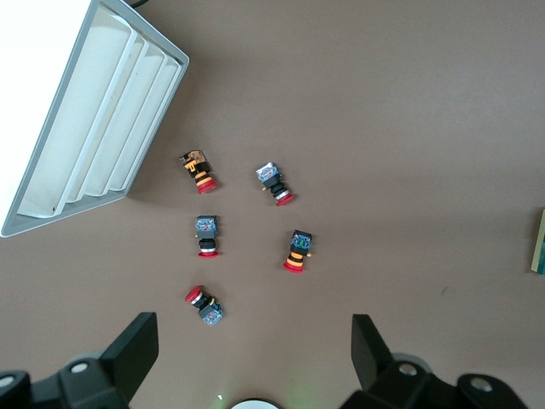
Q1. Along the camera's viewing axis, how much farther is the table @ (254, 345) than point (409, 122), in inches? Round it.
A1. 4

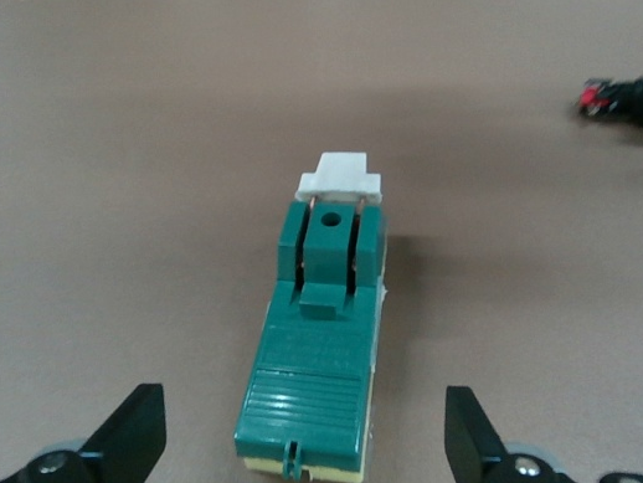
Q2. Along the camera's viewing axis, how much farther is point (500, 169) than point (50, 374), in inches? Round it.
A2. 3

